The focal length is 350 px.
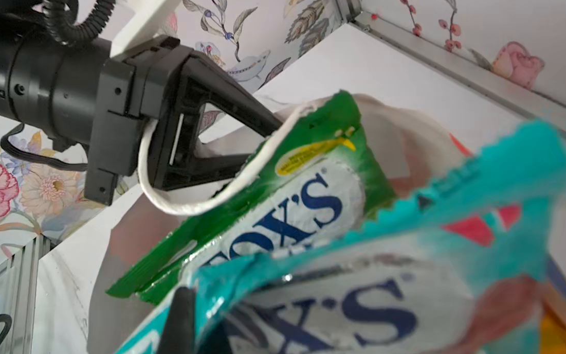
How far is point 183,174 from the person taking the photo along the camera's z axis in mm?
181

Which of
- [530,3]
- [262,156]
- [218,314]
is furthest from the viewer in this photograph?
[530,3]

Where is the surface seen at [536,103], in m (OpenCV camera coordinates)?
(0.268, -0.082, 0.458)

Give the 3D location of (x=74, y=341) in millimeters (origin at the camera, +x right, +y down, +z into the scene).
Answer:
(-304, 226, 490)

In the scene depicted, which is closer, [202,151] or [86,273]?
[202,151]

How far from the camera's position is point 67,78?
14.6cm

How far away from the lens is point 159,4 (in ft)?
0.459

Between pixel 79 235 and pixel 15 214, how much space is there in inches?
5.68

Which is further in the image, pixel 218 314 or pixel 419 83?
pixel 419 83

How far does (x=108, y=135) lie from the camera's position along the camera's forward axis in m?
0.137

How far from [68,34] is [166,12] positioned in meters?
0.049

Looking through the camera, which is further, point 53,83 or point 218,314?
point 53,83

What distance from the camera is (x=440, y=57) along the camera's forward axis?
1.736ft

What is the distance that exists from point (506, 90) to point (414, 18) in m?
0.152

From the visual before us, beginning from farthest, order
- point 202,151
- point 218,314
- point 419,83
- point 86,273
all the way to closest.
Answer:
point 86,273 > point 419,83 > point 202,151 > point 218,314

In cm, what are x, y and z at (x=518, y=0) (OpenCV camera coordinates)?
(23.2, -17.2, 40.0)

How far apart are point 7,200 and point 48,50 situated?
0.584 m

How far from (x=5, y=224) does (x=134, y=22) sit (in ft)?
2.193

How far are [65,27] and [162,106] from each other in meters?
0.062

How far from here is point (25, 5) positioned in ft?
0.440

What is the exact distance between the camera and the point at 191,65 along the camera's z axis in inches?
6.17

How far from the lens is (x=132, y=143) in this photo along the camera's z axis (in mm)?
141

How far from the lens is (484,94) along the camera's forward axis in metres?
0.483
